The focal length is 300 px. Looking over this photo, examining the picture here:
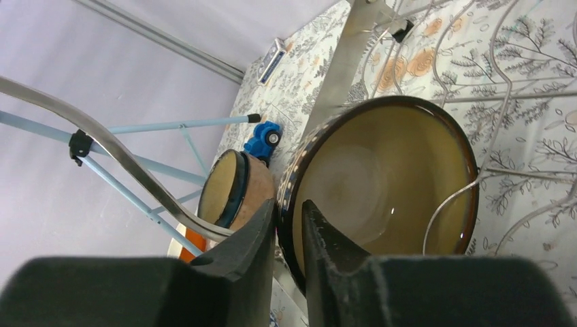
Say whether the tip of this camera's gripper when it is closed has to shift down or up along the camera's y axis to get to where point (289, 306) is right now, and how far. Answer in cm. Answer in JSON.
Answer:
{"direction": "down", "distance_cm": 13.7}

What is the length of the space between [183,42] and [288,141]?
535 mm

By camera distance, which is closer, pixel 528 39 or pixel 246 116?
pixel 528 39

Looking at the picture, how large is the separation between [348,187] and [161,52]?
810 mm

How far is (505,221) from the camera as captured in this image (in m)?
0.179

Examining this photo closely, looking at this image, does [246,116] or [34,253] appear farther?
[34,253]

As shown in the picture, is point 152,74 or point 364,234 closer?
point 364,234

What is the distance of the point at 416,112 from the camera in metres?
0.151

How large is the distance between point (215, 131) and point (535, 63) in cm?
76.4

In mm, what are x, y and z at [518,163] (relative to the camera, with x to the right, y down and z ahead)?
(143, -2, 183)

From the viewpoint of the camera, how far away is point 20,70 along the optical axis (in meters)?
0.672

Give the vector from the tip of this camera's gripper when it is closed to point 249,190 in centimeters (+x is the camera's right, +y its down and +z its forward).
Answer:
(-5.3, 1.2, 23.1)

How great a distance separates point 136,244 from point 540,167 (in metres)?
0.831

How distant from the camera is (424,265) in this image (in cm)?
3.3

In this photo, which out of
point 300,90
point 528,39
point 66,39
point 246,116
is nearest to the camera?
point 528,39

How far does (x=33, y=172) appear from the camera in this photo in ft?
2.142

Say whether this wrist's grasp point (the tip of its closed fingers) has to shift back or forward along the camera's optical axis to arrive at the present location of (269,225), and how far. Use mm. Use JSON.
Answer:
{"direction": "back", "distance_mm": 42}

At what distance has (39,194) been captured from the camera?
660 mm

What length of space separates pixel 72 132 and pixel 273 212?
0.759m

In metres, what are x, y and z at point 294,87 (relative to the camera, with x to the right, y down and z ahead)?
(0.006, -0.140, 0.521)

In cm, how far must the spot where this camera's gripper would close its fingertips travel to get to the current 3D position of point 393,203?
6.7

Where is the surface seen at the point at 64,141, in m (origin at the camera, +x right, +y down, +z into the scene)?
(-0.396, -0.045, 0.507)

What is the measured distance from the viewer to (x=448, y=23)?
0.272 m

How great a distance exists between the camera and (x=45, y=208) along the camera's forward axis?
2.189 ft

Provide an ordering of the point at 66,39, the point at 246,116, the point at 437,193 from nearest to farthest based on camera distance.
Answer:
the point at 437,193, the point at 246,116, the point at 66,39

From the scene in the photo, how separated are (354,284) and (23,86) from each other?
23.6 cm

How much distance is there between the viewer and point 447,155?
160mm
